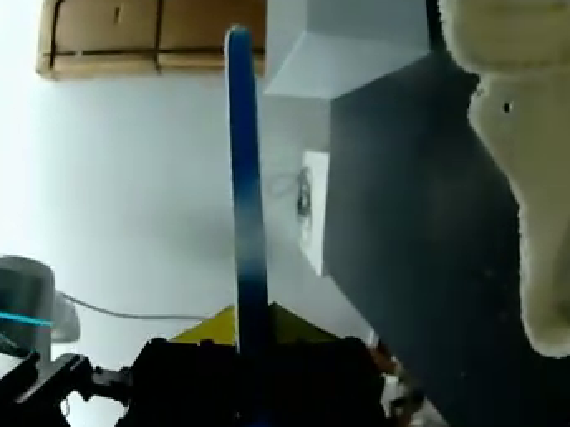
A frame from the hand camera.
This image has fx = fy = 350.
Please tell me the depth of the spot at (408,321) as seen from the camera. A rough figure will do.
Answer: 0.4m
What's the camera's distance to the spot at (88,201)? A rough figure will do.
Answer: 1.4m
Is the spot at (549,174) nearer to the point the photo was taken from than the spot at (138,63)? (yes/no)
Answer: yes
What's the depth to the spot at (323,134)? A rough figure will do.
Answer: 1.5m
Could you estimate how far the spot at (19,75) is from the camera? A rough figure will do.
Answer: 1.2m
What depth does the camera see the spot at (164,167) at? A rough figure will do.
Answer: 1.5m
